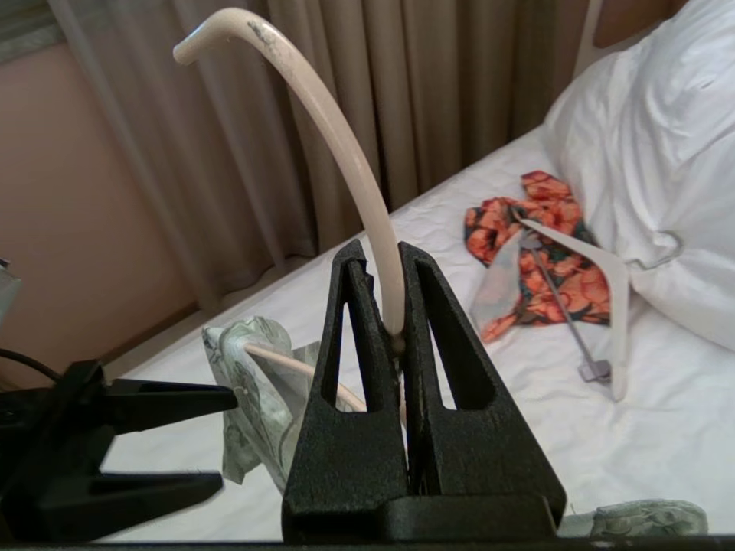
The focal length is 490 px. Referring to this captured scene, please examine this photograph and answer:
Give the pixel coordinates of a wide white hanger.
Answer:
(620, 296)

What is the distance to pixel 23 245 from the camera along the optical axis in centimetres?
140.5

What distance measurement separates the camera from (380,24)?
61.49 inches

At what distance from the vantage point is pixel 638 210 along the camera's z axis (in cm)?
89.6

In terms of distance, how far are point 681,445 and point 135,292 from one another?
161.1cm

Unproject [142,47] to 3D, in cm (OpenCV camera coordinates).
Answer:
(-63.3, -64.2, 134.6)

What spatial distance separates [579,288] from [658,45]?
487mm

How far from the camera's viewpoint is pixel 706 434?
740mm

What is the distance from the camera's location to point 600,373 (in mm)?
838

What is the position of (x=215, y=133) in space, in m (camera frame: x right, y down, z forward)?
(-0.507, -0.470, 1.606)

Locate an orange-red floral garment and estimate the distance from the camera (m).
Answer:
(550,259), 0.999 m

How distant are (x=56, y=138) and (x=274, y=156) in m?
0.679

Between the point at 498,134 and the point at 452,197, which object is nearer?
the point at 452,197

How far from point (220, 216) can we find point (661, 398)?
1.437 metres

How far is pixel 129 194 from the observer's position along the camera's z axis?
1.525m

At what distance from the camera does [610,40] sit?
1360 millimetres

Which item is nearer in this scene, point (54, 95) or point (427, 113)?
point (54, 95)

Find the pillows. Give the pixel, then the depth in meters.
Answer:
[698,154], 0.818 meters

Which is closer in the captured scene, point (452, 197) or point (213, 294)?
point (452, 197)

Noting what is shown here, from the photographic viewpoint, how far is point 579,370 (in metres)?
0.853
